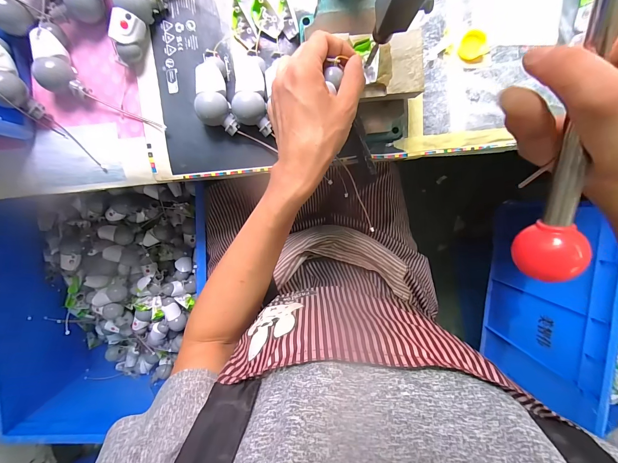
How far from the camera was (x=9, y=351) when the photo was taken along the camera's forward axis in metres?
0.574

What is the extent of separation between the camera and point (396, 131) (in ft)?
1.149

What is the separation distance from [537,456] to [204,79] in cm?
40.7

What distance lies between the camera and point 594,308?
1.752 feet

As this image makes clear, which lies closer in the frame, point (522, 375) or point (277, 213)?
point (277, 213)

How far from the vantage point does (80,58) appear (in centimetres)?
33.8

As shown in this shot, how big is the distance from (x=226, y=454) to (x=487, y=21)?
478 millimetres

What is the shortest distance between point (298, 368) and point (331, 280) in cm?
23.2

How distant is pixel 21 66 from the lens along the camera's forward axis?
32.3cm

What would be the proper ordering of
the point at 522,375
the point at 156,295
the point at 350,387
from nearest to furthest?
the point at 350,387
the point at 156,295
the point at 522,375

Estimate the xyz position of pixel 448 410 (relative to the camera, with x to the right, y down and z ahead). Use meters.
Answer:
(0.089, 0.114, 0.185)

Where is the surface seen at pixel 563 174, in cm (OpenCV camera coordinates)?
(13.7, -3.1, 15.8)

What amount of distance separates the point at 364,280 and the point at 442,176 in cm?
84.3

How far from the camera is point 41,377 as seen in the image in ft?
2.123

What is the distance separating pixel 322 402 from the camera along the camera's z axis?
17.9 cm

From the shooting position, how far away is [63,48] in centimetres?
32.4

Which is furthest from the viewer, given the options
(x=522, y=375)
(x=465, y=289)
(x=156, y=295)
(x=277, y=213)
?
(x=465, y=289)

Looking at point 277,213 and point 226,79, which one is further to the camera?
point 226,79

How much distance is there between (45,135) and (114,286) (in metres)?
0.341

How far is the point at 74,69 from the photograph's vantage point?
1.093 ft

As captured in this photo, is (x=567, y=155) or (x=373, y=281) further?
(x=373, y=281)

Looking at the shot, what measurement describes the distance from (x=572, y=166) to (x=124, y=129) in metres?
0.419

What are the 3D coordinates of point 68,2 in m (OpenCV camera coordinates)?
(-0.255, -0.243, 0.306)
